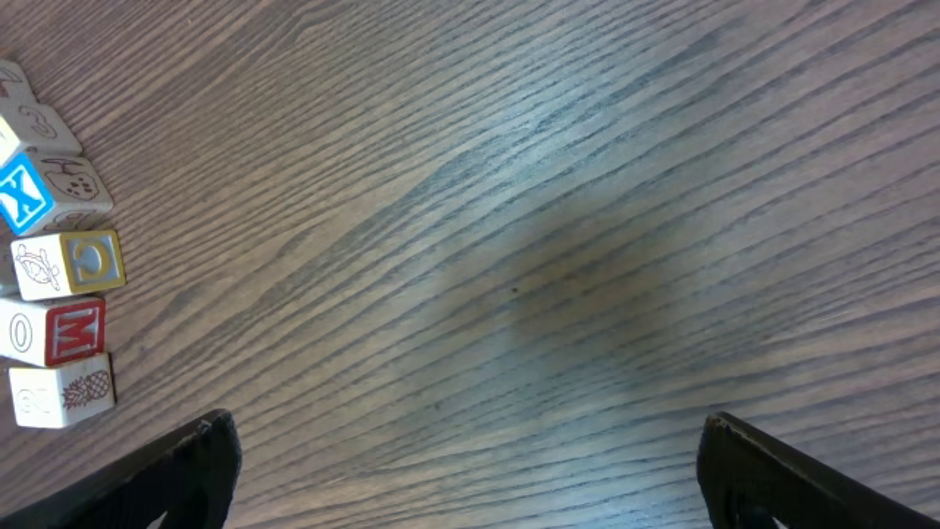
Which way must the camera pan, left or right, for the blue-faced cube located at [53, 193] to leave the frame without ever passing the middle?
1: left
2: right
2
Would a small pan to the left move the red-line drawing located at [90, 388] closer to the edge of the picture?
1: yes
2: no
2
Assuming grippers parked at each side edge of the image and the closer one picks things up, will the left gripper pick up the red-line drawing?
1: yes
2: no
1
